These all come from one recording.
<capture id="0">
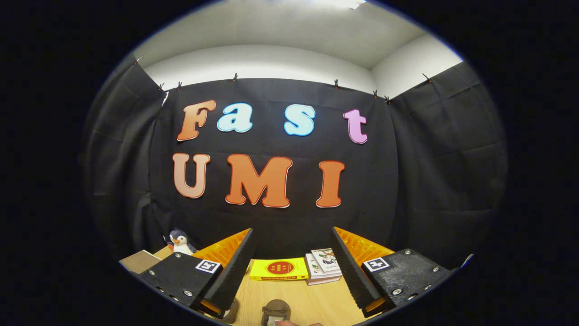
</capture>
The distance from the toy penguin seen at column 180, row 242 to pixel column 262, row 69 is 200 cm.
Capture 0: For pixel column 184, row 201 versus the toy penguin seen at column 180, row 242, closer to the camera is the toy penguin seen at column 180, row 242.
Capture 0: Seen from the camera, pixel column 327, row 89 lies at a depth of 100 cm.
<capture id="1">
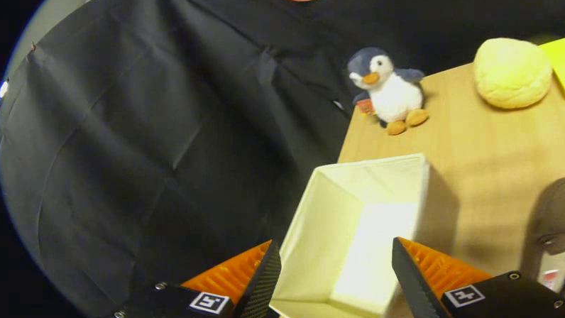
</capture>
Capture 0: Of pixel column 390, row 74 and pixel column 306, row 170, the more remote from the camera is pixel column 390, row 74.
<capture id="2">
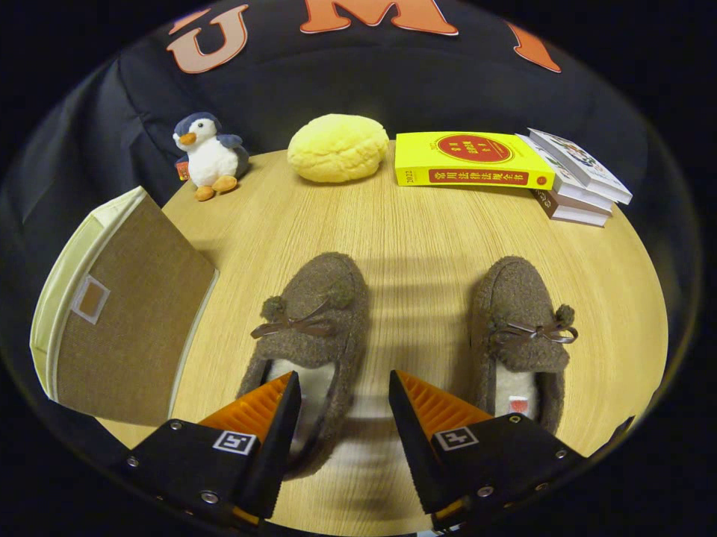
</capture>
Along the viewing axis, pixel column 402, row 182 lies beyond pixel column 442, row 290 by 11 cm.
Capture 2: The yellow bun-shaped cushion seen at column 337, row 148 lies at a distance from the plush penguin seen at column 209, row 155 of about 27 cm.
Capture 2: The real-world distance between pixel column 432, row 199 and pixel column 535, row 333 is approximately 26 cm.
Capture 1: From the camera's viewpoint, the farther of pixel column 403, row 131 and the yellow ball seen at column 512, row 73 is pixel column 403, row 131.
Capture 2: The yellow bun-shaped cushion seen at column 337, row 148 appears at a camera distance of 31 cm.
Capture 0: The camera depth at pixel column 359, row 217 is 87 cm.
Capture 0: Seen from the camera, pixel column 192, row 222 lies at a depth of 72 cm.
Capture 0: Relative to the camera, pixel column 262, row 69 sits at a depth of 137 cm.
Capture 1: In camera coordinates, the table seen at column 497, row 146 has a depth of 26 cm.
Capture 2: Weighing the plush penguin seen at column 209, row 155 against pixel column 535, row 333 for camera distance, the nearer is pixel column 535, row 333.
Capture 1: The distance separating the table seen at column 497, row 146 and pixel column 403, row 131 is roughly 23 cm.
